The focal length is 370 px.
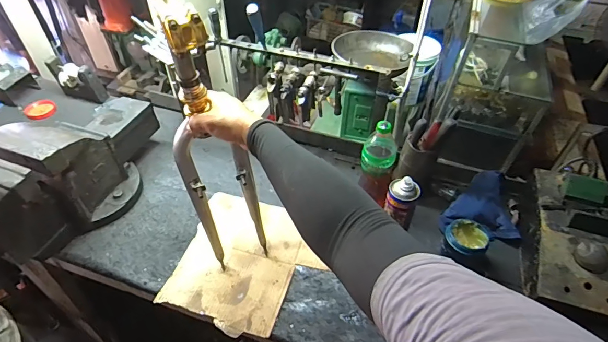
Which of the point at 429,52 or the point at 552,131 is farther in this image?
the point at 429,52

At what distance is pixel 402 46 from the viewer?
3.827ft

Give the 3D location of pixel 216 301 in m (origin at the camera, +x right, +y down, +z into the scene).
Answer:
(-0.196, 0.292, 0.819)

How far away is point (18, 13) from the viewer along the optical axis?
4.507 feet

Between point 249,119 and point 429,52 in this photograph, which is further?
point 429,52

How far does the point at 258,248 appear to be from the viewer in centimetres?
91.3

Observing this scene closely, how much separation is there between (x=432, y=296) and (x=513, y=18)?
89.2 centimetres

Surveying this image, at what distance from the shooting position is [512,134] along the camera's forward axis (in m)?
0.968

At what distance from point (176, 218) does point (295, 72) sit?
49.5cm

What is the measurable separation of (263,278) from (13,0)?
138.2 cm

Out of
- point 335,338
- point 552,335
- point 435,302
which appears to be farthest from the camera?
point 335,338

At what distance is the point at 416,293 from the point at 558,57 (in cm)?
157.5

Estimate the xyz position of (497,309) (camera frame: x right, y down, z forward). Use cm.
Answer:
(13.5, 9.7, 25.9)

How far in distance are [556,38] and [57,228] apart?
186.3 centimetres

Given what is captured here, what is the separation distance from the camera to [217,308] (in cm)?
80.1

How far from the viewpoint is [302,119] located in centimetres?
97.2

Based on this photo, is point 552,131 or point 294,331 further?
point 552,131

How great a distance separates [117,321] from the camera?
1.467 m

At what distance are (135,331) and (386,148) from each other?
124.0 centimetres

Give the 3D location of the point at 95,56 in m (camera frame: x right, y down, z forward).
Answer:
(-1.015, -0.558, 1.808)

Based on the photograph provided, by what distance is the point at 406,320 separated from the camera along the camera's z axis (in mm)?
312

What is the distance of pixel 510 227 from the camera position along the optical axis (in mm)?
910

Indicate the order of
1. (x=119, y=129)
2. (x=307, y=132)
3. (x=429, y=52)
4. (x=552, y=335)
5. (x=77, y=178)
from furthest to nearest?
(x=429, y=52) → (x=307, y=132) → (x=119, y=129) → (x=77, y=178) → (x=552, y=335)
